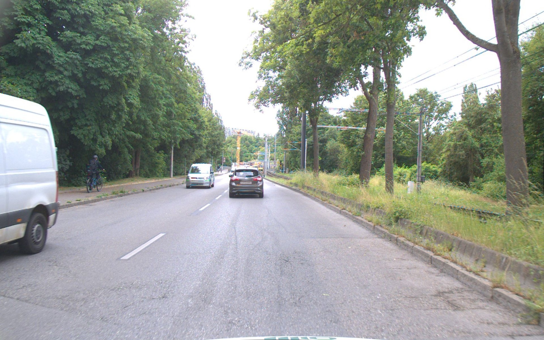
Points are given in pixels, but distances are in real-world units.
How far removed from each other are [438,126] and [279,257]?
61.7m

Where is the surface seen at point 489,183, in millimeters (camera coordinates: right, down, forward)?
(16147, 1196, 34687)

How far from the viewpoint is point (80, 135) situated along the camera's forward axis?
23.4m

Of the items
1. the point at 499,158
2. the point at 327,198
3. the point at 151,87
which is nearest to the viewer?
the point at 327,198

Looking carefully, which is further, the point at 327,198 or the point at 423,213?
the point at 327,198

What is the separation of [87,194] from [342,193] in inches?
476

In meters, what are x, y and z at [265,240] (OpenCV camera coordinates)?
(-0.23, 1.49, 9.75)

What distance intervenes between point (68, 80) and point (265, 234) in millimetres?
15480

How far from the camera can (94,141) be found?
86.8 feet

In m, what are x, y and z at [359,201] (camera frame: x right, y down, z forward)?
(2.85, 1.13, 15.73)

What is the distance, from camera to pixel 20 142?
7.53 metres

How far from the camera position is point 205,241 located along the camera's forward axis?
934cm

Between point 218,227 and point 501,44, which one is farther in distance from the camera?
point 218,227

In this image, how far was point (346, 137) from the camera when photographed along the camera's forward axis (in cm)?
6831

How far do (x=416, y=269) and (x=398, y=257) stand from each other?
967 millimetres

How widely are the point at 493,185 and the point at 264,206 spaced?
22.6m

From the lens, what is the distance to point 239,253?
8.18 meters

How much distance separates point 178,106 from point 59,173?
1484 inches

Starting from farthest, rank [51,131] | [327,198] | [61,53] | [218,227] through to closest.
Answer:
[61,53] > [327,198] > [218,227] > [51,131]

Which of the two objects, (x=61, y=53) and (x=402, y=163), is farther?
(x=402, y=163)

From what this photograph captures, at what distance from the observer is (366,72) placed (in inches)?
704

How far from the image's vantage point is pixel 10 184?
7160 millimetres

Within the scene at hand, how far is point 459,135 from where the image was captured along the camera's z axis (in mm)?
42355
